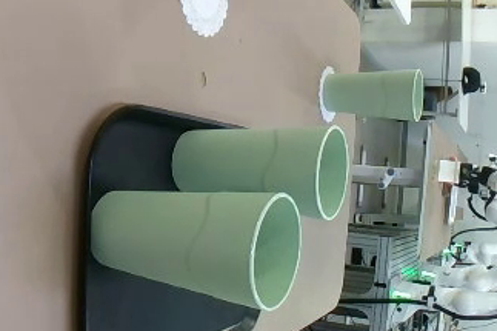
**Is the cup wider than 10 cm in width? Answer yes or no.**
no

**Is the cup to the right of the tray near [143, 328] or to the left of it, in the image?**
right

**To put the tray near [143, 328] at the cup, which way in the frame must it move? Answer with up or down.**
up

